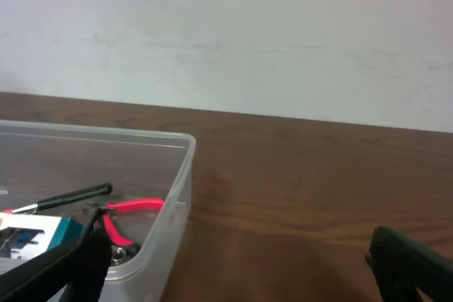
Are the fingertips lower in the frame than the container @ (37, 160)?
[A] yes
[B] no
A
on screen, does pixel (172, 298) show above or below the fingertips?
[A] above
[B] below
B
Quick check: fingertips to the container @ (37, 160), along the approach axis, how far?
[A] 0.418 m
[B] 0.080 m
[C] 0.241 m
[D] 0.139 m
C
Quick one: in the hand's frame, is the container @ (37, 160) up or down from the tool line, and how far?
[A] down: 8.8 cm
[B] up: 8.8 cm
A
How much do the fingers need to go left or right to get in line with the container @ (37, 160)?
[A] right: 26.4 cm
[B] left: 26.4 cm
B
